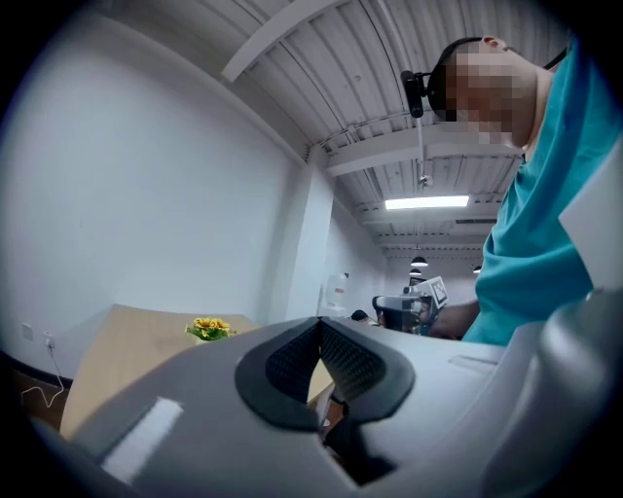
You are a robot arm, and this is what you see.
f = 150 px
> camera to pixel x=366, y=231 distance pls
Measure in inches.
157 inches
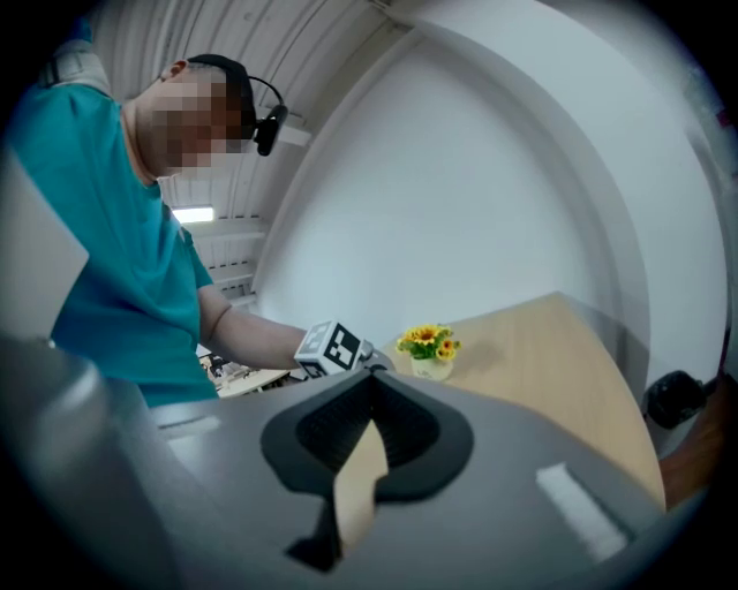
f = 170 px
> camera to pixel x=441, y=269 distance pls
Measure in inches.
37 inches
